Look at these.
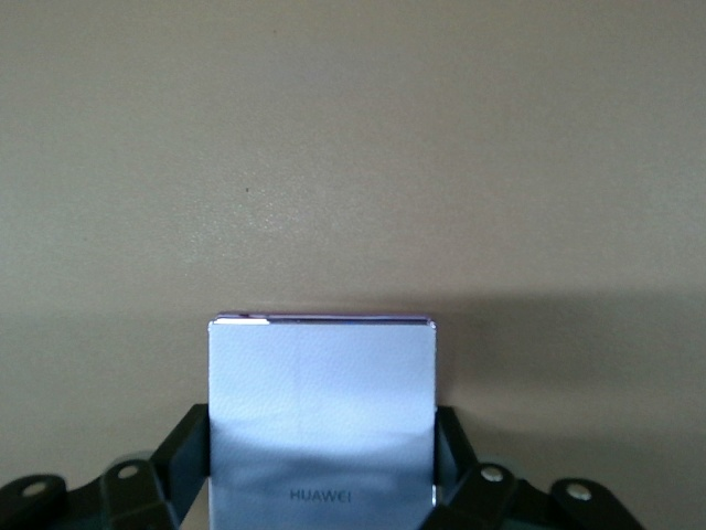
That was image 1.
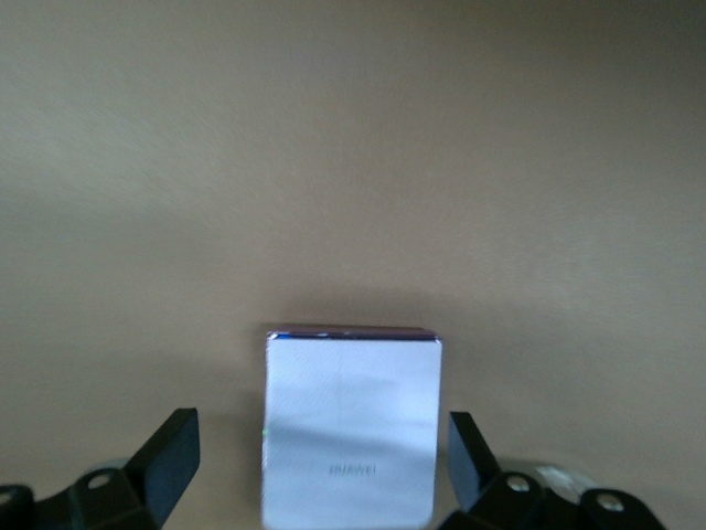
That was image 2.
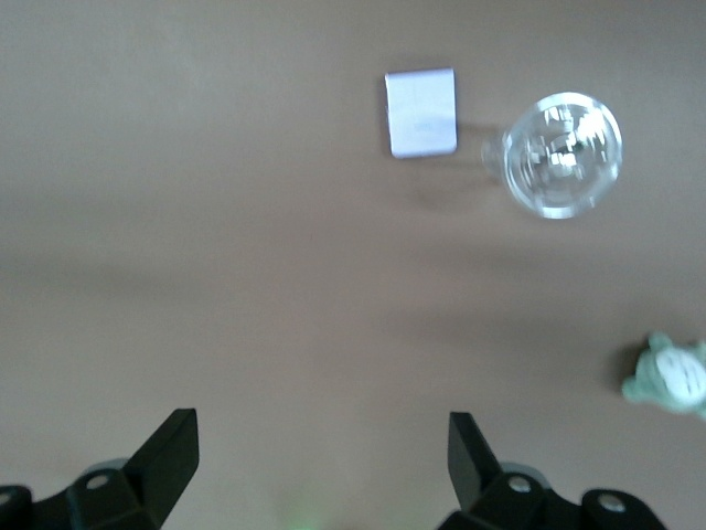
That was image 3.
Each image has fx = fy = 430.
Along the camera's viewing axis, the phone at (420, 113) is 470 millimetres out.
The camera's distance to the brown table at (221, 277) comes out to 536 millimetres.
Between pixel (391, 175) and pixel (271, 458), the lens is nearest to pixel (391, 175).
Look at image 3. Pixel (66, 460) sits 616 millimetres from the camera.
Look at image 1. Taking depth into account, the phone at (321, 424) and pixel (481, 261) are 77 millimetres apart.
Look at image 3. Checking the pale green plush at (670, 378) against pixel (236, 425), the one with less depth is the pale green plush at (670, 378).
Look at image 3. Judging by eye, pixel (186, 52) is 464 millimetres from the camera.
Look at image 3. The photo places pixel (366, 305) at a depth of 546 millimetres.
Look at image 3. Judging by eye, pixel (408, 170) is 500 millimetres from the camera.
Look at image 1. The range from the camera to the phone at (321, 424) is 139 millimetres.
